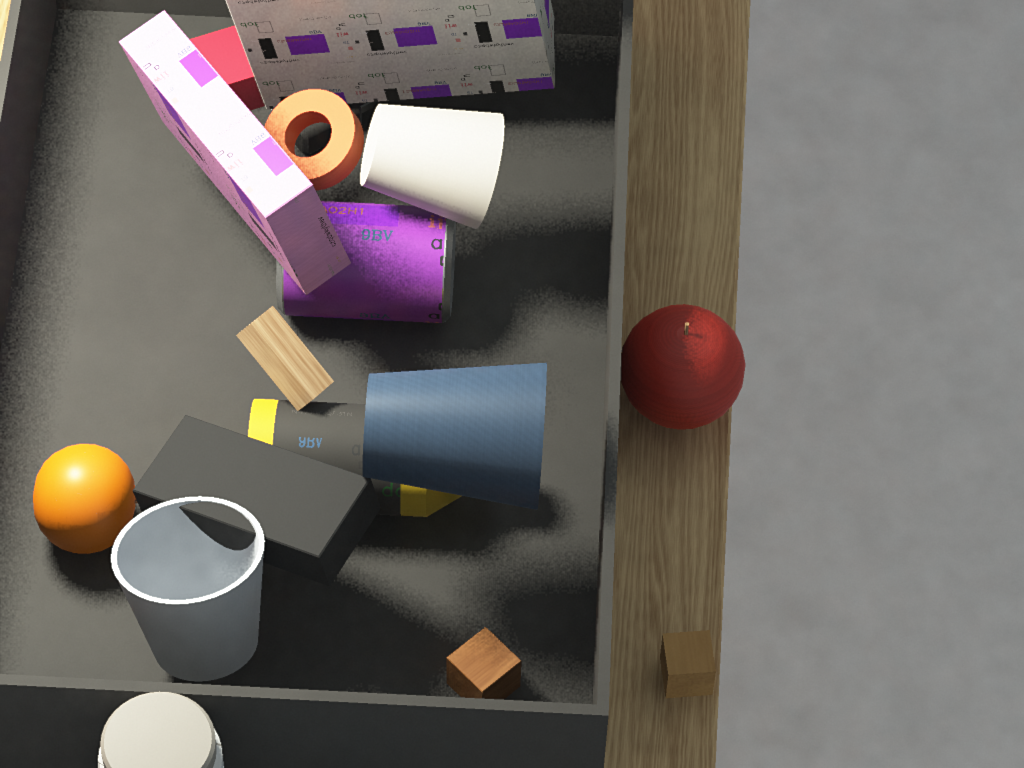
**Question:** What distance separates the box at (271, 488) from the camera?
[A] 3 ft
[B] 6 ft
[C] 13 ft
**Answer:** B

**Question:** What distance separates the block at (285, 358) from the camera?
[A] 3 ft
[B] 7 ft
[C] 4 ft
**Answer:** B

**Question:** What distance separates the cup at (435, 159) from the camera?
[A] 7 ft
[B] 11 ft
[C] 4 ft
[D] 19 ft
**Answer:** A

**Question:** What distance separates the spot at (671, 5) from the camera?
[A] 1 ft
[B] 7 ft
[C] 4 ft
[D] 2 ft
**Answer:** B

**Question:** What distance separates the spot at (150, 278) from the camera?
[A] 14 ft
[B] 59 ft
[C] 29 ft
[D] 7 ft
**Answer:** D

